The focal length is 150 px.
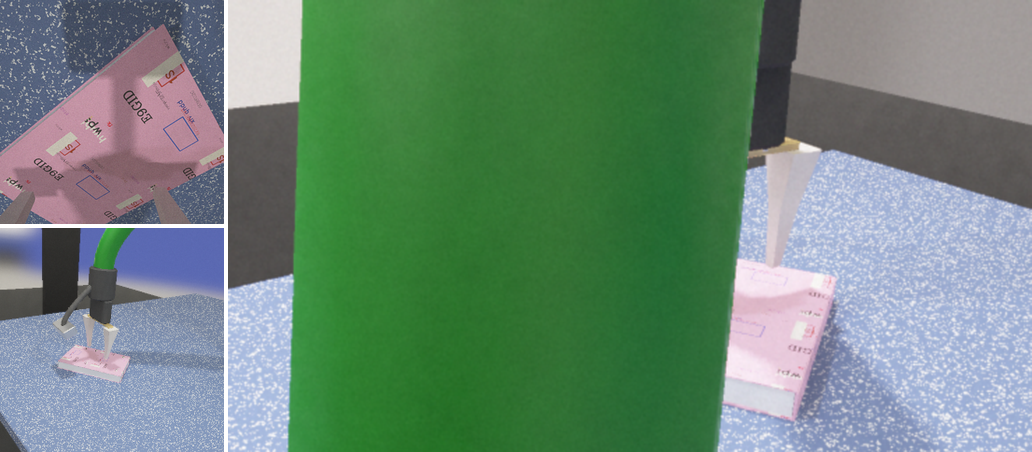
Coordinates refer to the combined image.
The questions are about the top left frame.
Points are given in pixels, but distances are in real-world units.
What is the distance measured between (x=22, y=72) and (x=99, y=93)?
63 mm

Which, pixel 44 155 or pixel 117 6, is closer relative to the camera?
pixel 117 6

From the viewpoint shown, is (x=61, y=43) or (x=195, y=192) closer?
(x=61, y=43)

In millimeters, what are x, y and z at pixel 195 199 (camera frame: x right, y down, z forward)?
(103, 108, 190)

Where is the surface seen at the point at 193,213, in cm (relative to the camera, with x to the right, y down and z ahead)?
(10.8, 13.4, 20.3)

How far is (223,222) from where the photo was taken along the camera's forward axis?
0.215m

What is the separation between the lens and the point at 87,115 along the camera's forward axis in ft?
0.363

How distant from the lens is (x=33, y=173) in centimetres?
13.2

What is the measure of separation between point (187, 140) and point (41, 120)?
12.3 centimetres

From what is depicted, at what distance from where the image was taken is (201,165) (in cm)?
13.7

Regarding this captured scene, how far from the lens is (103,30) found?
0.108 metres

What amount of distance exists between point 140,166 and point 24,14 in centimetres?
14.2

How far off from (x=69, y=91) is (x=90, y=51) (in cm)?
3.6

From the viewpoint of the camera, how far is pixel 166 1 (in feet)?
0.335

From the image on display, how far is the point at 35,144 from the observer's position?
0.119 m

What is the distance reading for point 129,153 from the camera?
127mm

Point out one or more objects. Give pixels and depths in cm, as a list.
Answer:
- book [116, 138]: 12.1 cm

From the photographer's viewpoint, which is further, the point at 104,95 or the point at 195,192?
the point at 195,192
